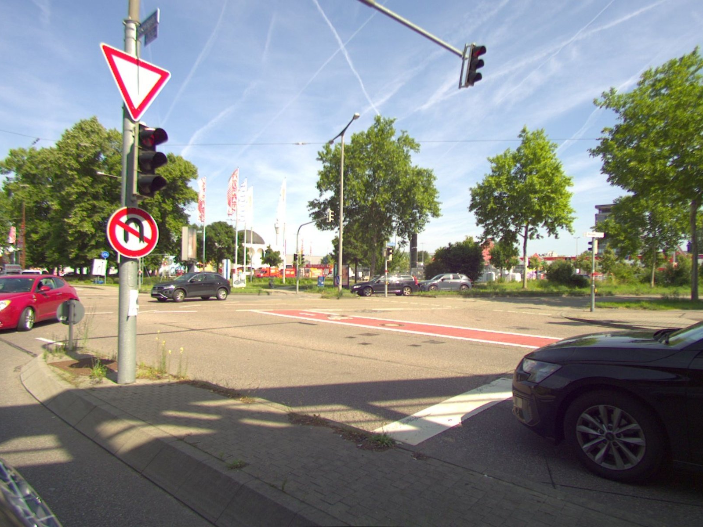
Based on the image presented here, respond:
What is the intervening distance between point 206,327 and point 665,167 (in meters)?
20.1

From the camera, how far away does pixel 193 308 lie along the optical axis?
1952 cm

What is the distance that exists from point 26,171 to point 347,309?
242 feet

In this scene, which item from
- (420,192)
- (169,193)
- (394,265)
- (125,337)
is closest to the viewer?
(125,337)

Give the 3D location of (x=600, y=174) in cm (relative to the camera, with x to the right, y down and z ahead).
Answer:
(1460, -510, 2545)

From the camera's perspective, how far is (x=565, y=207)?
40.6 meters

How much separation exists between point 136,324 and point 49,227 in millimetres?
73055

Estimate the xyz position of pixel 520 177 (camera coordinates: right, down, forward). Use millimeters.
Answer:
(16013, -7870, 41176)

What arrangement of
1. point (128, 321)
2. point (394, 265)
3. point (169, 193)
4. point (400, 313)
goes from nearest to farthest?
point (128, 321), point (400, 313), point (394, 265), point (169, 193)

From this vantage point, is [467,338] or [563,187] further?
[563,187]

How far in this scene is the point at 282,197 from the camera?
164 feet

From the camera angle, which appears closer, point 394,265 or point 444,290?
point 444,290

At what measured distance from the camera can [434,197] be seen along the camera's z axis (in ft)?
124

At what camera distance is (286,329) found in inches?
480

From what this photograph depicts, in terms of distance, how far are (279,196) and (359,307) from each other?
3136 centimetres

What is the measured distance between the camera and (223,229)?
63.9 metres

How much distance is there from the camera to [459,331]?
11877 millimetres

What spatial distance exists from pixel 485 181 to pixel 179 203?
41728 mm

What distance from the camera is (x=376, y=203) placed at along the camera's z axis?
34.2 m

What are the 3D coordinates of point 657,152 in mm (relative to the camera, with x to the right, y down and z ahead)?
(14081, -4972, 19891)

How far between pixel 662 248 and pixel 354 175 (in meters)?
34.5

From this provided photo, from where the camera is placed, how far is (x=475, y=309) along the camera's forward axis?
67.5ft
